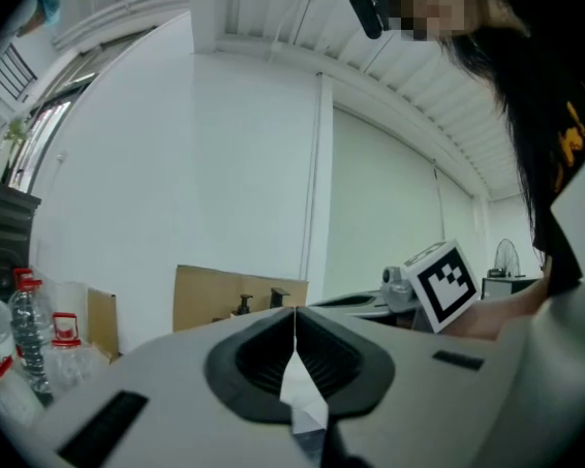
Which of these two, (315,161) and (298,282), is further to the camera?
(315,161)

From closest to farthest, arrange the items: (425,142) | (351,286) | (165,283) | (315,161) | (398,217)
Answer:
1. (165,283)
2. (315,161)
3. (351,286)
4. (398,217)
5. (425,142)

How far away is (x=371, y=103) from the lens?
1.165m

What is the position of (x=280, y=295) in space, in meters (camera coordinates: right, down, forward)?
(-0.045, 0.238, 0.571)

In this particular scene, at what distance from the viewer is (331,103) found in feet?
3.120

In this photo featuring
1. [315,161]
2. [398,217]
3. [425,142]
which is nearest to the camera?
[315,161]

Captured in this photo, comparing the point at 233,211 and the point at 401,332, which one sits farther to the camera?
the point at 233,211

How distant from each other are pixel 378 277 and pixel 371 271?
10.1 cm

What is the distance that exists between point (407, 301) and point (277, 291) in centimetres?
48.8

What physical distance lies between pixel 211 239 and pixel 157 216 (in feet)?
0.964

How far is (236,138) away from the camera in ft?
2.449

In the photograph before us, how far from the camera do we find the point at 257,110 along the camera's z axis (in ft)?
2.646

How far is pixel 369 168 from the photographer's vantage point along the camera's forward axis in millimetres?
1199

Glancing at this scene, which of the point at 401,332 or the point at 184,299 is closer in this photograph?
the point at 401,332

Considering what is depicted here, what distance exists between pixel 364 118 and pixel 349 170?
2.428 ft

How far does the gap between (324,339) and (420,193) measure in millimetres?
1975

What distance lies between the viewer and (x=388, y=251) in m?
1.154

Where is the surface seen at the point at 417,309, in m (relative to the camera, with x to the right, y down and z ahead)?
(0.117, 0.071, 0.115)

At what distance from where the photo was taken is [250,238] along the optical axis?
2.318 feet

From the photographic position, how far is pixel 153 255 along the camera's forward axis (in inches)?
22.45

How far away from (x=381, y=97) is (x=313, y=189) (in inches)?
54.19

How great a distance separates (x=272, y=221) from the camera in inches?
29.30

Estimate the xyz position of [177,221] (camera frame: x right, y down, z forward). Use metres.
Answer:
(-0.530, -0.056, 0.621)
